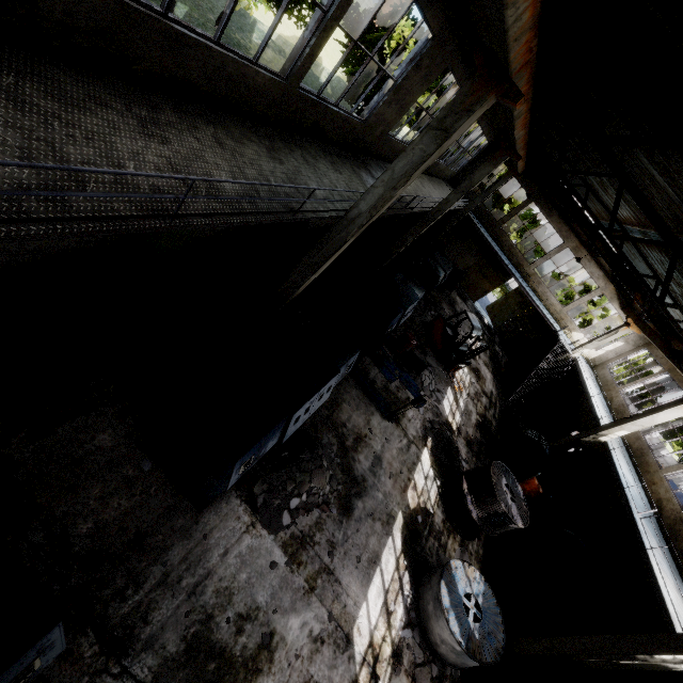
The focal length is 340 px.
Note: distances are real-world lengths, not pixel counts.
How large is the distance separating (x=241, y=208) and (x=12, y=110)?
8.18ft

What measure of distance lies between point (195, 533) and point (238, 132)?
290 inches

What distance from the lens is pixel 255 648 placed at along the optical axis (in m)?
5.85

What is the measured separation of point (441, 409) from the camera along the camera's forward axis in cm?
1498

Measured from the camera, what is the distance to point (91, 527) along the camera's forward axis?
5227 mm

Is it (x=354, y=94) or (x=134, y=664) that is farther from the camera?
(x=354, y=94)

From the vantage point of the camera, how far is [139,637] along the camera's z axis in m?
4.96

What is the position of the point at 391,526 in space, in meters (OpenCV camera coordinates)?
(1.37, 5.10, 9.41)

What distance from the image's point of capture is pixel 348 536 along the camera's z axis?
8305 mm

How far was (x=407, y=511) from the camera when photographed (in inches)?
400

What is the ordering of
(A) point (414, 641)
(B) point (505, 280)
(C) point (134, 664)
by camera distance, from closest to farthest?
(C) point (134, 664), (A) point (414, 641), (B) point (505, 280)

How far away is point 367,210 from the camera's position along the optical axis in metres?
7.39

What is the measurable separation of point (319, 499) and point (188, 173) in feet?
23.7

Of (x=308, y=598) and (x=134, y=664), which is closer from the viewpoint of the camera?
(x=134, y=664)

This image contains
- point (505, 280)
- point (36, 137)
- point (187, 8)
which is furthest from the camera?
point (505, 280)

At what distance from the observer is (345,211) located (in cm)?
798

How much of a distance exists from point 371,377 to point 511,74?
919 cm

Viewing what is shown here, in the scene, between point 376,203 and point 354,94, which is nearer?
point 376,203

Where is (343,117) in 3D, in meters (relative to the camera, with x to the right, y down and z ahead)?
(0.04, -6.03, 9.21)

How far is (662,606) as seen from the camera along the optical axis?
915 centimetres

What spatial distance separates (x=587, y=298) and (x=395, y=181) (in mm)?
24697

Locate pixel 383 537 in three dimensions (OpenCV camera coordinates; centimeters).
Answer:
(111, 518, 903)

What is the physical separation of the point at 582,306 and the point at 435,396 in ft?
131
